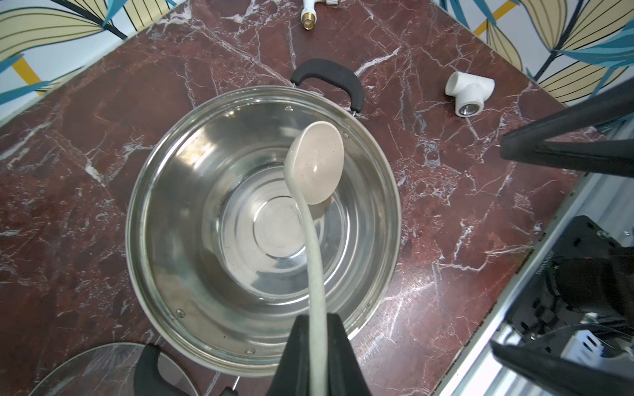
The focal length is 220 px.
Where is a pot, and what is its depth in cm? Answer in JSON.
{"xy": [214, 237], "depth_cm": 30.0}
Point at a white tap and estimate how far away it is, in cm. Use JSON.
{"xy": [309, 15], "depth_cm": 39.0}
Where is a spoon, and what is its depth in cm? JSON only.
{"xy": [313, 164], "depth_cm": 25.7}
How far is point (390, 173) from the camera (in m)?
0.23
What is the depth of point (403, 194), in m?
0.35
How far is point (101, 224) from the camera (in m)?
0.32
